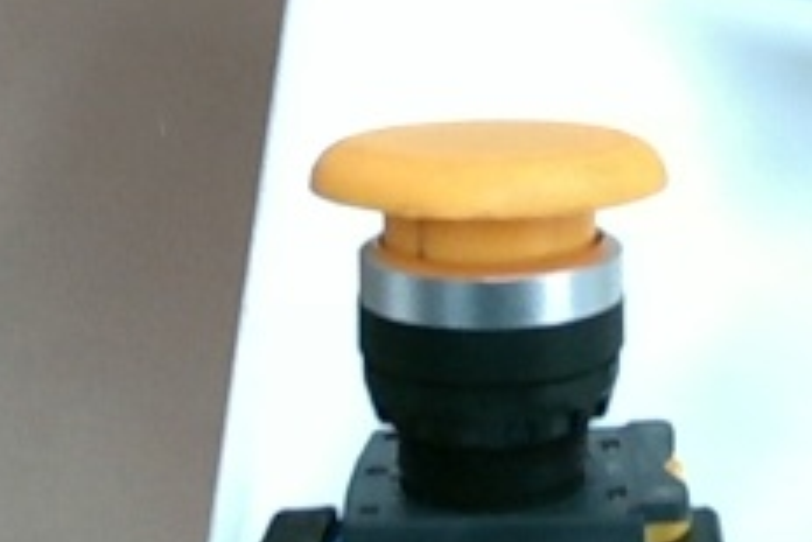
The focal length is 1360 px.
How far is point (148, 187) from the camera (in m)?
0.479
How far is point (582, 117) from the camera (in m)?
0.258
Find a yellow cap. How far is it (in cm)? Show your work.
Location: (477, 194)
Edges: (320, 195), (649, 195)
Size in the image = 649 - 320 = 329 px
Actual size: about 3.6 cm
Depth = focal length * actual size / size in the image = 1360 * 3.6 / 329 = 14.9 cm
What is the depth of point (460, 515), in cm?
14.4
